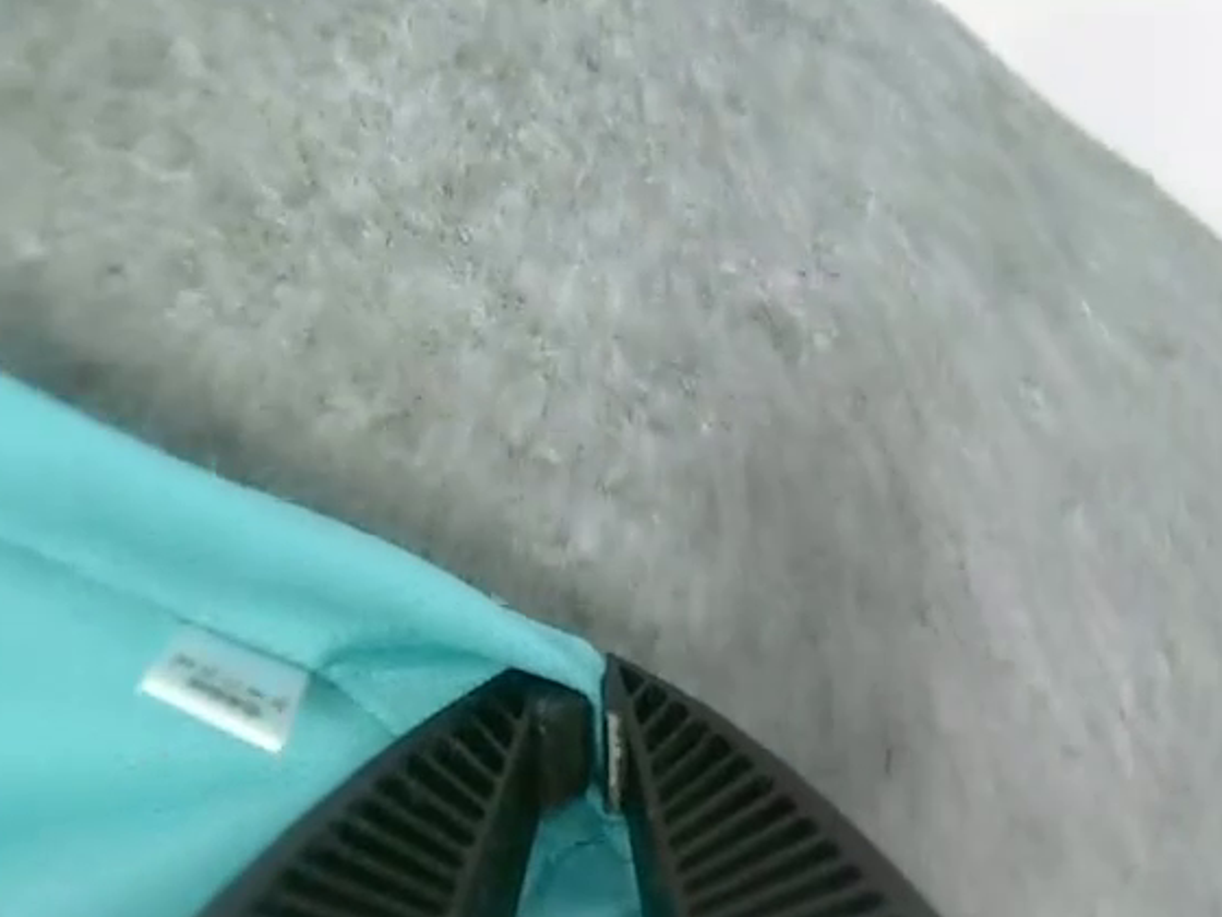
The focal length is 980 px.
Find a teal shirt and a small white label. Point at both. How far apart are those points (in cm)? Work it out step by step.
Teal shirt: pixel (129, 629), depth ≈ 11.8 cm
Small white label: pixel (219, 691), depth ≈ 12.0 cm
Difference across the image ≈ 1.2 cm
Depth difference = 12.0 − 11.8 = 0.2 cm
Distance = √(difference across the image² + depth difference²) = √(1.2² + 0.2²) = 1.2 cm
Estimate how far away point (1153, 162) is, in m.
0.232
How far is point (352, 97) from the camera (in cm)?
15.7
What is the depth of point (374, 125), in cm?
15.8
